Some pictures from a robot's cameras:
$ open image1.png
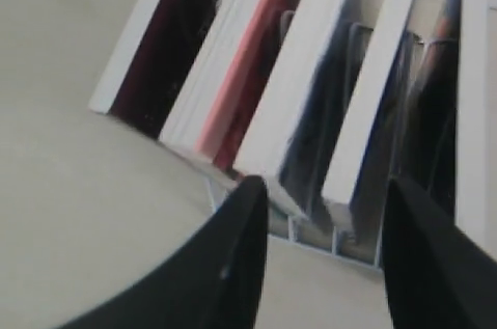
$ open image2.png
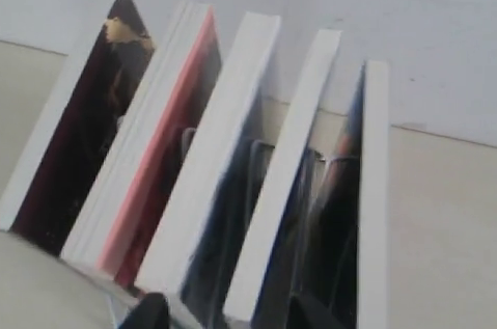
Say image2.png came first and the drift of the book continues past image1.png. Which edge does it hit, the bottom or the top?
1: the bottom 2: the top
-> 2
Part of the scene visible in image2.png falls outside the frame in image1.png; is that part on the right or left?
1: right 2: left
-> 1
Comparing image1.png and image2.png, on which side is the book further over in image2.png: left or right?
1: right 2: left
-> 2
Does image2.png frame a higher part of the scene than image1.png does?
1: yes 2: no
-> 1
